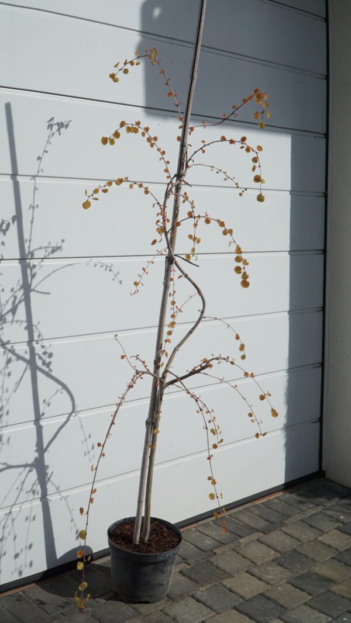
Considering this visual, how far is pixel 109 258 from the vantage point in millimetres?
2873

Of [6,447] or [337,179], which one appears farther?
[337,179]

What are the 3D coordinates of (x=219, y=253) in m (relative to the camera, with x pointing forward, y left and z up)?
(3.30, -0.23, 0.31)

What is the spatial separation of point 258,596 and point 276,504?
3.08 feet

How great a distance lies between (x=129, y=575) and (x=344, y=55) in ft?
9.92

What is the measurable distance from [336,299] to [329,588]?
1.69 m

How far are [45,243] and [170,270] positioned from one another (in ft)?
1.86

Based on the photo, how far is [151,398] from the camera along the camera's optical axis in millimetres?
2623

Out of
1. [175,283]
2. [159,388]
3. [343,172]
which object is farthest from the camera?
[343,172]

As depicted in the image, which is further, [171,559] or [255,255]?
[255,255]

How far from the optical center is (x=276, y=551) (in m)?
3.10

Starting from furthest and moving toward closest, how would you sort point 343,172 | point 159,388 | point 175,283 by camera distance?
point 343,172 → point 175,283 → point 159,388

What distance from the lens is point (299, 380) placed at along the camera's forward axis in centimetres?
381

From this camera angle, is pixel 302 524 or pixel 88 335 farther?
pixel 302 524

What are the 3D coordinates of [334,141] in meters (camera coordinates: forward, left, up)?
(3.74, -0.95, 1.02)

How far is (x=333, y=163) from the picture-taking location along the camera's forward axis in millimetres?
3766

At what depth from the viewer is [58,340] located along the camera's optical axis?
2754mm

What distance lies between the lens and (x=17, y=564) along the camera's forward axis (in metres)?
2.72

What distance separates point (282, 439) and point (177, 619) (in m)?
1.45

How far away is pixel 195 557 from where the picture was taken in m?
3.02

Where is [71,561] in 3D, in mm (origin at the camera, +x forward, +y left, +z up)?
(2896, 482, -1154)

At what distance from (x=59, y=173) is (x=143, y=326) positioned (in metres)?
0.82

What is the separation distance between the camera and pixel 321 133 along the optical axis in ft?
12.3
